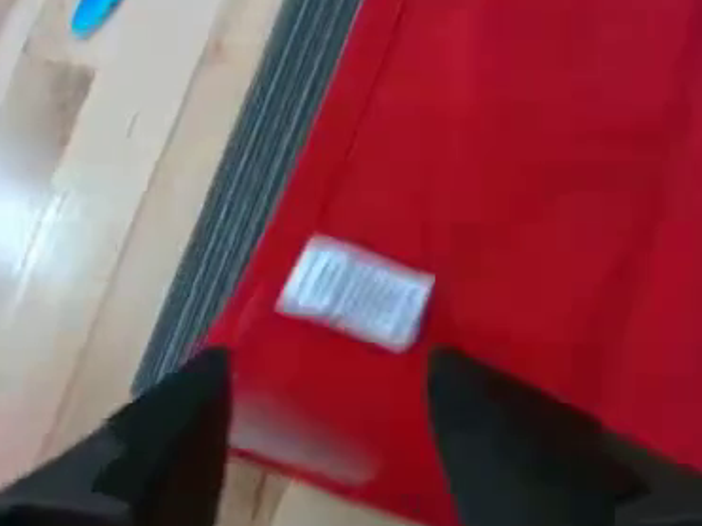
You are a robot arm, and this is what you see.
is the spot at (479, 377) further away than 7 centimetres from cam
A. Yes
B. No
A. Yes
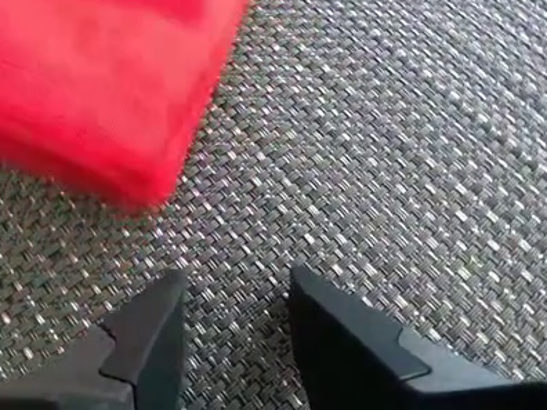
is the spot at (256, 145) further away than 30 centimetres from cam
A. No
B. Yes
A. No
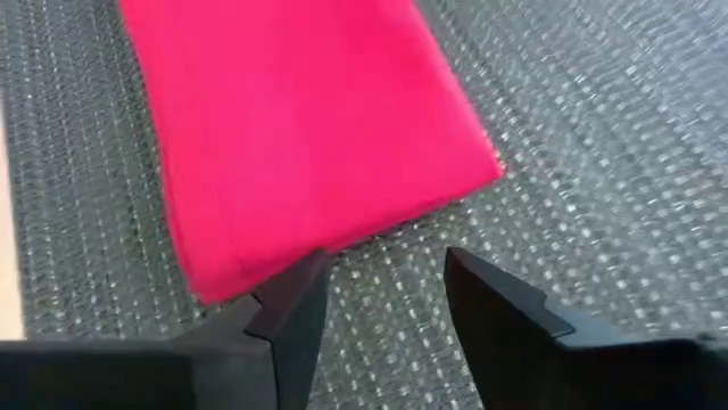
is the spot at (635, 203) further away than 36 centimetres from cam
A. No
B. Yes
A. No
